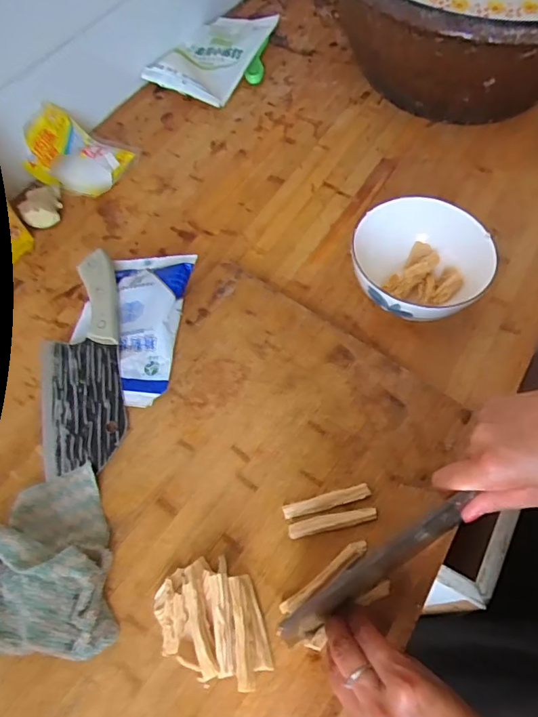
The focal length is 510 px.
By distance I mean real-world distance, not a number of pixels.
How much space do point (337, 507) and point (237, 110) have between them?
0.572 metres

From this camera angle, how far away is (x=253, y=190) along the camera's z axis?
642 millimetres

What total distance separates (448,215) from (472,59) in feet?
0.628

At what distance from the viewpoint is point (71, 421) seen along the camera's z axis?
1.563ft

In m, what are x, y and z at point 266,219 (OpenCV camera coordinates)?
(-0.003, -0.169, 0.614)

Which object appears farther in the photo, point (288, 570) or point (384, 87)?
point (384, 87)

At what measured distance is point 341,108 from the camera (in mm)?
723

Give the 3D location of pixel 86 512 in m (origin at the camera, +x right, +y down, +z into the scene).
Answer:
(-0.157, 0.132, 0.436)

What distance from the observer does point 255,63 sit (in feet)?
2.488

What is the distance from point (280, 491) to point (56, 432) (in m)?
0.216

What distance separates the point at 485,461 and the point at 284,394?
0.675 feet

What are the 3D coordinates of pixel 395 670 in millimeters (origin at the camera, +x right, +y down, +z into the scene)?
(78, 193, 314)

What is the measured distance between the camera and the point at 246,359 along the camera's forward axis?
50.5 cm

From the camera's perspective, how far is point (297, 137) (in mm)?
690

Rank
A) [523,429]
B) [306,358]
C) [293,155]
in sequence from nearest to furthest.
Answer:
[523,429], [306,358], [293,155]

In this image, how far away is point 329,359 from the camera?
19.72 inches

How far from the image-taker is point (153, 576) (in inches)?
16.25

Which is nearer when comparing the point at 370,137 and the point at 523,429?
the point at 523,429

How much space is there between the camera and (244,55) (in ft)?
2.454

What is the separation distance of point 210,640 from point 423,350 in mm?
340

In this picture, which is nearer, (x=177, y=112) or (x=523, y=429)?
(x=523, y=429)

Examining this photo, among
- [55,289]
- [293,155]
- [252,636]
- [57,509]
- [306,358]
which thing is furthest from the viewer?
[293,155]

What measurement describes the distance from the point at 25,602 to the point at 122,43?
2.396 feet
